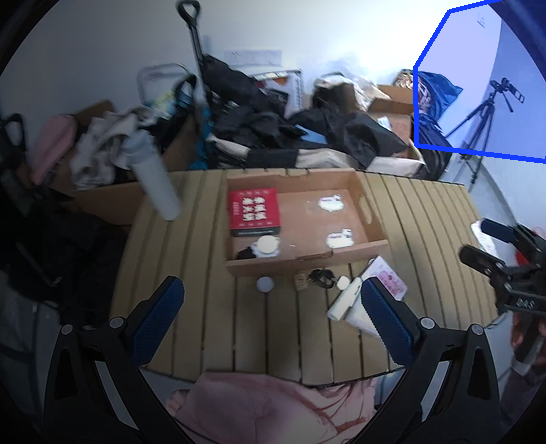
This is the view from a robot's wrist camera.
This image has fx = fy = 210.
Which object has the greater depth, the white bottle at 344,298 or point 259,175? point 259,175
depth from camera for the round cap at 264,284 38.6 centimeters
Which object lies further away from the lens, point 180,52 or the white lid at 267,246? point 180,52
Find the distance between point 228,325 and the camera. 34.4 centimeters
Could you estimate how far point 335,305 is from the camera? 34.5 centimeters
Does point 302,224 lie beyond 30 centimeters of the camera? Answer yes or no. yes
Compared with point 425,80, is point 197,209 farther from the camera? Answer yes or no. no
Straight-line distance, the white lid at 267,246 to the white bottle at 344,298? 18.3 centimeters
